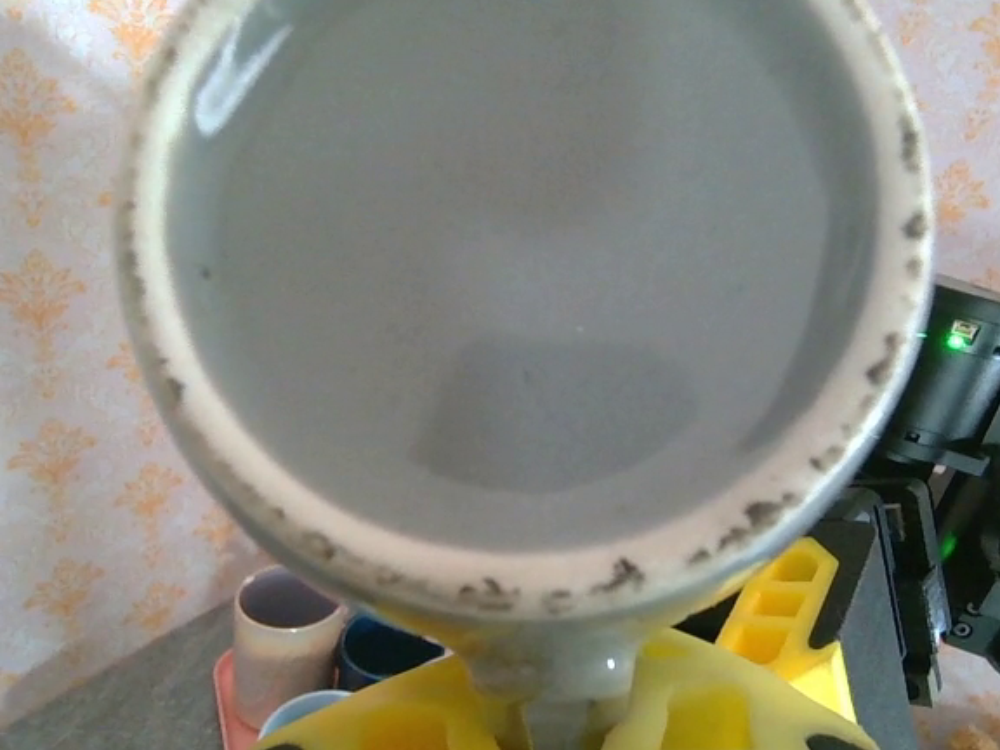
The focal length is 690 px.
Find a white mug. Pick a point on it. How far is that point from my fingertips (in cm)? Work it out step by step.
Where the fingertips would meet: pixel (555, 660), depth ≈ 9.4 cm
White mug: pixel (526, 292), depth ≈ 6.2 cm
Forward = object depth − fingertip depth = 6.2 − 9.4 = -3.2 cm
Right of the fingertips ≈ -0.3 cm
Down from the fingertips ≈ -4.5 cm
Distance = √(forward² + right² + down²) = √((-3.2)² + (-0.3)² + (-4.5)²) = 5.5 cm
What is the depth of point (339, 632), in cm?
57.5
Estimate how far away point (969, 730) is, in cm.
63.3
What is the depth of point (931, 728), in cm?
66.7
